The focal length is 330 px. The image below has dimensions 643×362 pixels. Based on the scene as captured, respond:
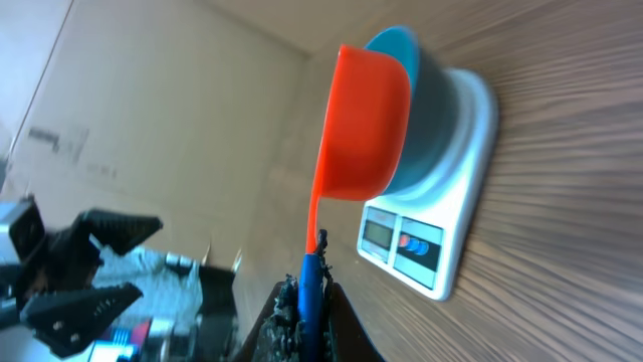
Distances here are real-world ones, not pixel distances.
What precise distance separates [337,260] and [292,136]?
0.54 metres

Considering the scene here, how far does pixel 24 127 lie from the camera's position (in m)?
0.86

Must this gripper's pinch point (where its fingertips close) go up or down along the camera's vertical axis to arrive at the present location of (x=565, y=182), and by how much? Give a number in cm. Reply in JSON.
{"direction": "up", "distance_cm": 3.3}

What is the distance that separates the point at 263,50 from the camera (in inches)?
40.49

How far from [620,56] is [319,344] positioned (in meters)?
0.28

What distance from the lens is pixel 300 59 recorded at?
107.9cm

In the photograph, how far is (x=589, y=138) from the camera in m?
0.22

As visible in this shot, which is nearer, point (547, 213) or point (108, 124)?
point (547, 213)

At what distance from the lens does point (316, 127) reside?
777 mm

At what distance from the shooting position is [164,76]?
947mm

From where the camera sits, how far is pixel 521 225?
0.24m

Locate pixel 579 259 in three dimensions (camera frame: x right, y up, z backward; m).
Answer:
(0.164, -0.051, -0.203)

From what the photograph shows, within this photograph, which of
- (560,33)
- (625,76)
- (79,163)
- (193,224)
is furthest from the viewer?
(193,224)

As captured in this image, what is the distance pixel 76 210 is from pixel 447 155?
41.69 inches

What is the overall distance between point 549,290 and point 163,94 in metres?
1.02

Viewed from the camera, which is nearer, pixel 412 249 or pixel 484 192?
pixel 484 192

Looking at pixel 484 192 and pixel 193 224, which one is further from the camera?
pixel 193 224

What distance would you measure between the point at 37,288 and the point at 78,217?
8.2 centimetres

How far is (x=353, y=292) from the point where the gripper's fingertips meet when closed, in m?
0.35

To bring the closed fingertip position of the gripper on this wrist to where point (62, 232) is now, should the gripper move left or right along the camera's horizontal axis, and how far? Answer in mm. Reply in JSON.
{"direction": "left", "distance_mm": 264}

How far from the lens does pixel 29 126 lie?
0.86m

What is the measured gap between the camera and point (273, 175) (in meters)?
1.02

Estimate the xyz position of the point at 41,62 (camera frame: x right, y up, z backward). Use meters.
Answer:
(-0.723, 0.304, -0.843)

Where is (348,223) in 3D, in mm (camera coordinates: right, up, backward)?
(44, -67, -493)

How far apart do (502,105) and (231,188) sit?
919 mm

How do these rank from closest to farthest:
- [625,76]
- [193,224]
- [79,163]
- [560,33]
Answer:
[625,76] → [560,33] → [79,163] → [193,224]

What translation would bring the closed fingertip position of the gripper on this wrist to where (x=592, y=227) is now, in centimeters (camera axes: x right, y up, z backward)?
(17.1, 0.5, -10.8)
